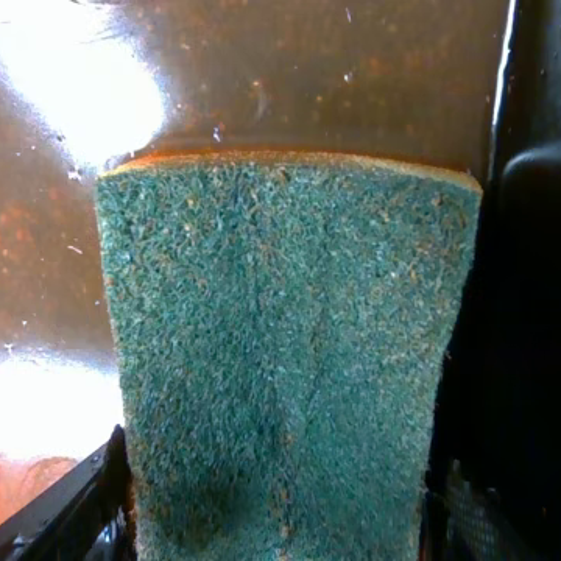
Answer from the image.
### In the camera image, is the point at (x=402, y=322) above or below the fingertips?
above

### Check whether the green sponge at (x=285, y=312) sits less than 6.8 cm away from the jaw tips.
yep

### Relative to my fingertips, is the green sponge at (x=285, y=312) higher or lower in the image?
higher

